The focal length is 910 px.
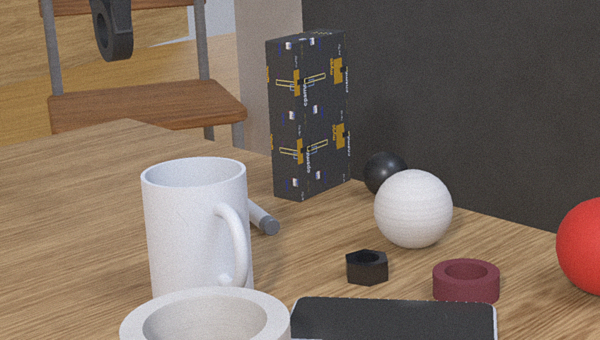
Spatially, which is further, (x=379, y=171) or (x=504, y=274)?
(x=379, y=171)

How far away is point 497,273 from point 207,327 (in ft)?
0.72

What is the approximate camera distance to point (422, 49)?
1.32 metres

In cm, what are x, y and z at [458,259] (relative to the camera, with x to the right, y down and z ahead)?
(12.2, 6.9, 70.0)

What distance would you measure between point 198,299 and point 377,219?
0.722ft

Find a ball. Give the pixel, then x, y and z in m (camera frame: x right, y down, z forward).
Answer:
[413,209], at (0.092, 0.032, 0.738)

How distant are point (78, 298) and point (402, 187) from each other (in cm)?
27.3

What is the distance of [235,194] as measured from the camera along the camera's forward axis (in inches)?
26.14

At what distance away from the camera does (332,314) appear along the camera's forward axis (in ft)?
2.12

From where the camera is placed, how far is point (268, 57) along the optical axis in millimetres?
878

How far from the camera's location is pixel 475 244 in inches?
30.64

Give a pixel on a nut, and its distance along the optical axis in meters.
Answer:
(366, 268), 0.701 meters

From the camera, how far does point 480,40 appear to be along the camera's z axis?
4.059 feet

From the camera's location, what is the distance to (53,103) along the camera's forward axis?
2228mm

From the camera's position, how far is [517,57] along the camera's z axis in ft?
3.94

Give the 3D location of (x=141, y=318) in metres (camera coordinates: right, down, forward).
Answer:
(-0.098, 0.092, 0.562)

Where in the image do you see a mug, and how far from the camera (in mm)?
[197,224], 653 mm

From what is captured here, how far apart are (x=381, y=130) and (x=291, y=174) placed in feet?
1.77

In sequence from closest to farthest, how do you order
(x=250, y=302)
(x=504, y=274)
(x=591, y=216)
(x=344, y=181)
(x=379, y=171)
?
1. (x=250, y=302)
2. (x=591, y=216)
3. (x=504, y=274)
4. (x=379, y=171)
5. (x=344, y=181)

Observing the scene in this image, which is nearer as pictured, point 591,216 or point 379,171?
point 591,216
